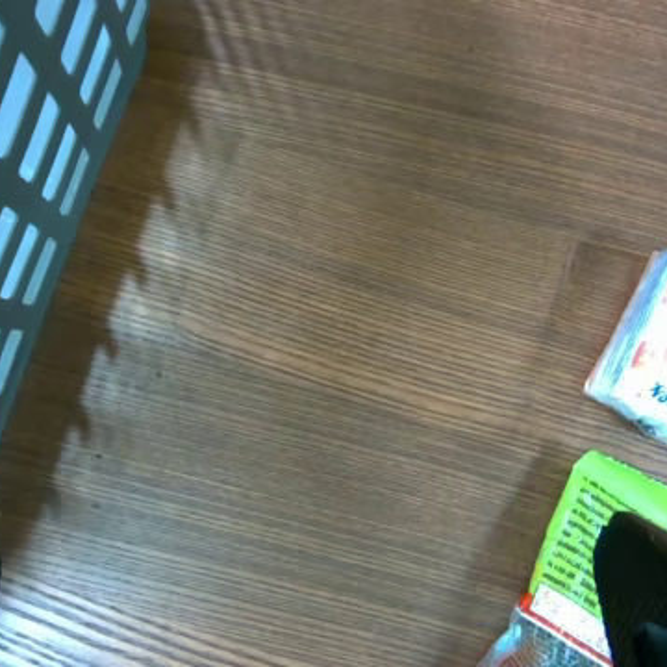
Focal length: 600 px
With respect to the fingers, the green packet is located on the right.
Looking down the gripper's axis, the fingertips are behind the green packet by 12.4 cm.
